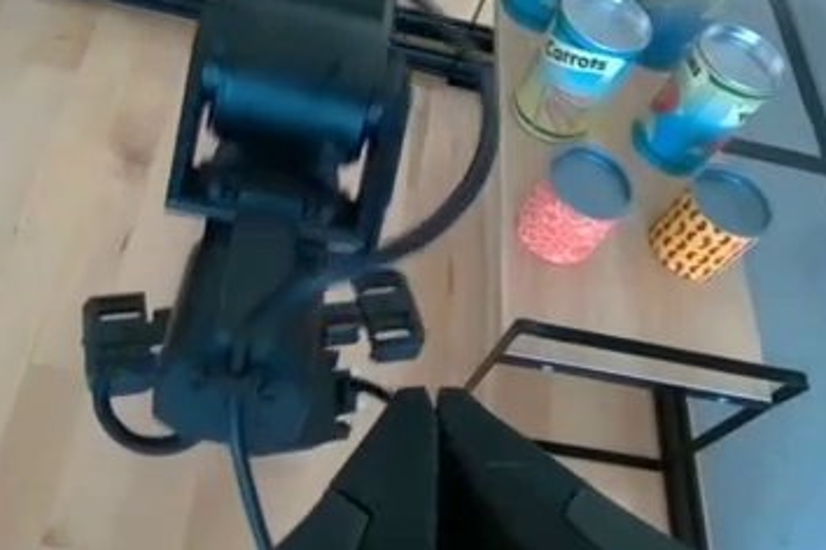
Assuming the camera doesn't move, which way should the yellow patterned can at (x=710, y=227) be pushed sideways so it sits in the horizontal centre of the image? Answer: Left.
Is the yellow patterned can at (x=710, y=227) under 8 cm across? (yes/no) Answer: Yes.
Estimate the width of the blue can at (x=726, y=80): is it above 4 cm? (yes/no) Answer: Yes.
Right or left? Which way must the blue can at (x=726, y=80) be moved for it to appear horizontally centred in the photo? Answer: Left.
